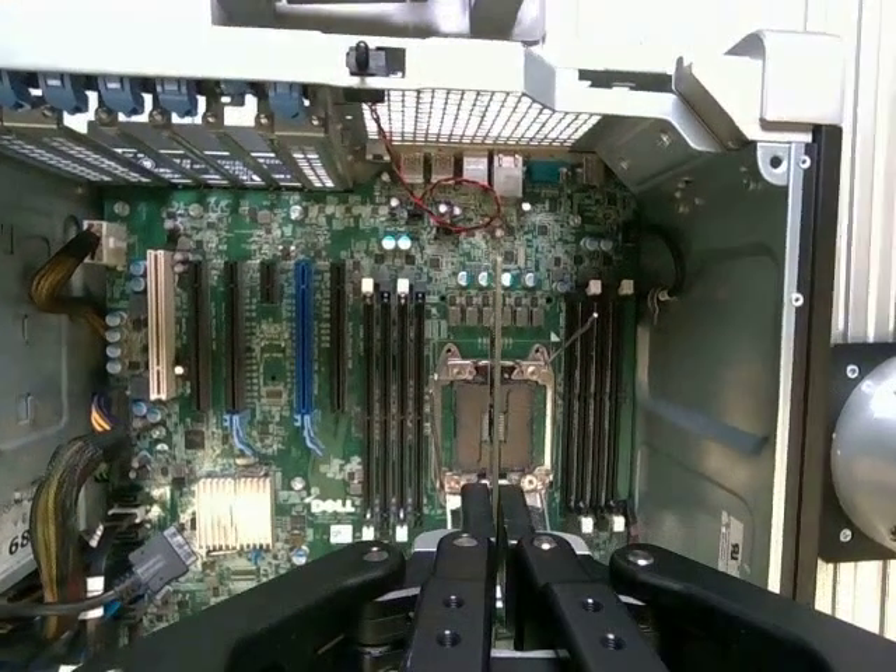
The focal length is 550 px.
**Question:** If this photo were rotated 90 degrees counterclockwise, would the ram at (419,378) be above or below the heatsink at (234,508)?
**Answer:** above

**Question:** If a flashlight at the ram at (419,378) were aimed straight at the heatsink at (234,508), which way across the photo would its beam point, right or left?
**Answer:** left

